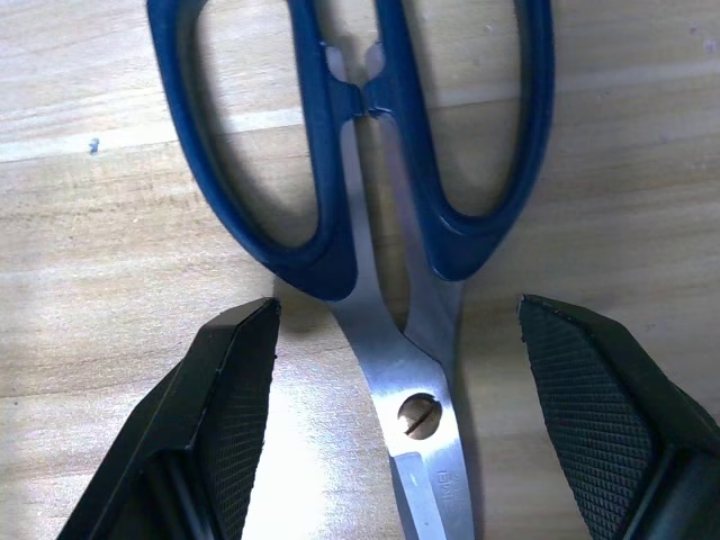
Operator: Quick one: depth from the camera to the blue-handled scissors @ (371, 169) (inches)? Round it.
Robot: Estimated at 4 inches.
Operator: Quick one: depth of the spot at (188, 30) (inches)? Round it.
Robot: Estimated at 4 inches.
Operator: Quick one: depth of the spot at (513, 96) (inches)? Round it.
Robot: Estimated at 4 inches.
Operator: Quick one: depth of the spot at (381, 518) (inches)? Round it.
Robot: Estimated at 4 inches.
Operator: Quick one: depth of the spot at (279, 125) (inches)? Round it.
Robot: Estimated at 4 inches.
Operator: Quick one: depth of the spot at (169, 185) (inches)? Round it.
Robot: Estimated at 4 inches.
